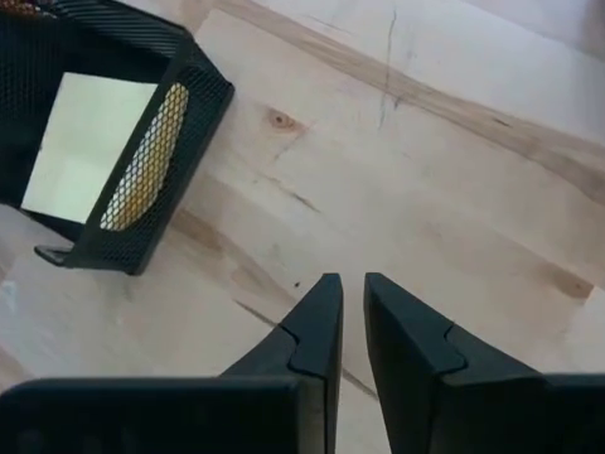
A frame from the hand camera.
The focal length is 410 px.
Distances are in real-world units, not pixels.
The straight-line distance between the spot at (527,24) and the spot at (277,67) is 11.7 cm.
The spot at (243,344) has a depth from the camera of 18.8 cm.
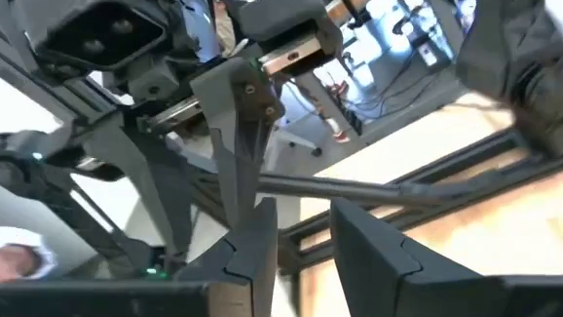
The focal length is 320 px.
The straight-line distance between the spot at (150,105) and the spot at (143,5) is 5.7 cm.
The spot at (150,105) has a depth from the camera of 18.0 cm.
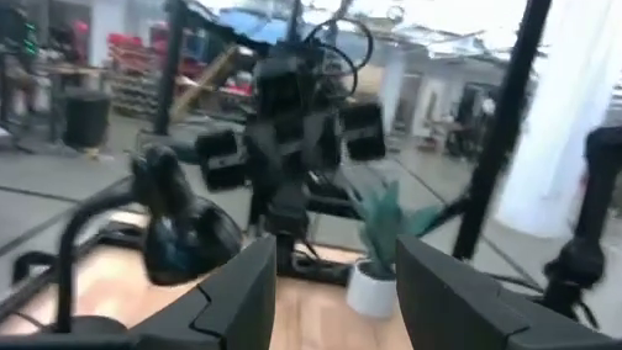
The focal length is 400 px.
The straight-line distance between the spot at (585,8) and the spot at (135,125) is 459.1 cm.
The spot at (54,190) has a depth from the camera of 303.2 cm.
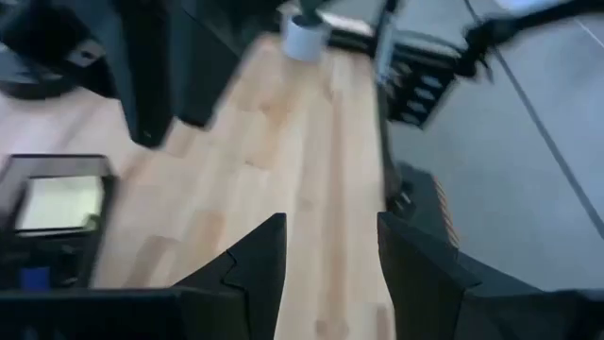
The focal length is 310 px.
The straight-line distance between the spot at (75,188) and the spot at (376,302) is 40.9 cm.
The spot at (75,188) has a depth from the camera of 38.8 cm.
